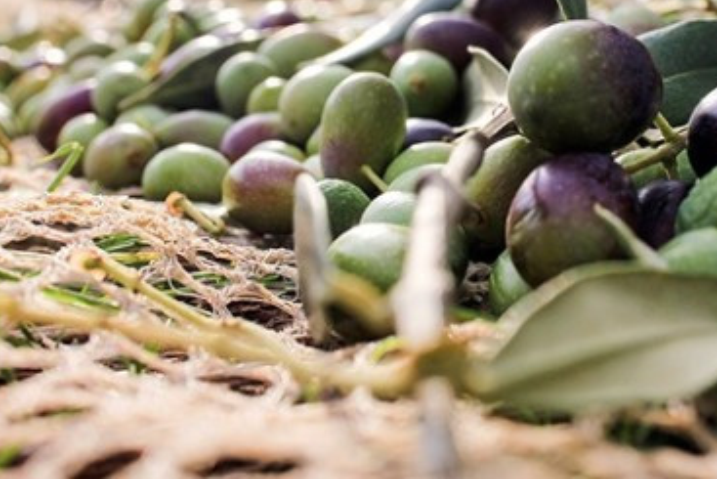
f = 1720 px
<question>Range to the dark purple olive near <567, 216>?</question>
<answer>9.5 inches.</answer>
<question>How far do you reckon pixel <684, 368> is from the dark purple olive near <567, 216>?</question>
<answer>1.7 inches.</answer>
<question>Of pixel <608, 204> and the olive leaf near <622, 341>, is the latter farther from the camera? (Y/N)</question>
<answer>N.</answer>
